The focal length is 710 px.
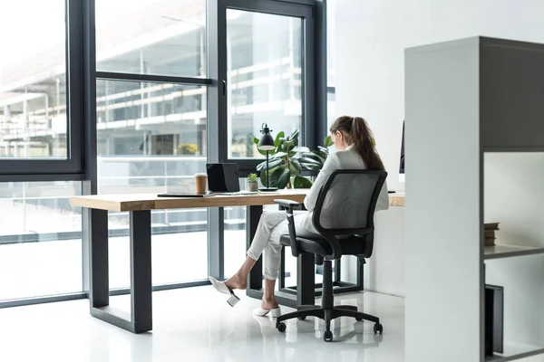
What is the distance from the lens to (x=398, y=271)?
5.26m

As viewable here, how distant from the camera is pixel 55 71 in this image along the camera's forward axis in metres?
5.09

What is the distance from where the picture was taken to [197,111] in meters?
5.75

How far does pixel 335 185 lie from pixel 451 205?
1193 millimetres

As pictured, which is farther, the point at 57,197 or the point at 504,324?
the point at 57,197

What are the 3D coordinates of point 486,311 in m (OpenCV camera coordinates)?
(0.83, 0.50, 2.75)

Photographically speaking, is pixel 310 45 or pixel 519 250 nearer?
pixel 519 250

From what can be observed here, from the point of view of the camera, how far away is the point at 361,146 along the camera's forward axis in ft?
13.2

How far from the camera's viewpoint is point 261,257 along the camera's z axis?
5492 mm

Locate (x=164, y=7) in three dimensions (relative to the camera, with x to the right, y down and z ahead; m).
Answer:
(-0.84, -1.36, 5.58)

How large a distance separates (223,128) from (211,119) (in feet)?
0.46

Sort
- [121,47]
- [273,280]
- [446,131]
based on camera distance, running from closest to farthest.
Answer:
[446,131] → [273,280] → [121,47]

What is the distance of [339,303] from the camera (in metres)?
4.96

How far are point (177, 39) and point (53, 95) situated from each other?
1.11m

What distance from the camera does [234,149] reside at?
230 inches

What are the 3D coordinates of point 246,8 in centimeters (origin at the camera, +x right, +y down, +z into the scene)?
(-21, -142, 586)

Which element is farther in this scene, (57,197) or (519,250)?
(57,197)

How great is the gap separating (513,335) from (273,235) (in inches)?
65.0

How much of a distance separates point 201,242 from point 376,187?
223 cm

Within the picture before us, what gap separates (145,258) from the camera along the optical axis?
4.11 m

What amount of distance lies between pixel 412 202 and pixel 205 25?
343 centimetres

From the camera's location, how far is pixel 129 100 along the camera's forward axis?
5.41m

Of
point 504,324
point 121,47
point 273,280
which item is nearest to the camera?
point 504,324
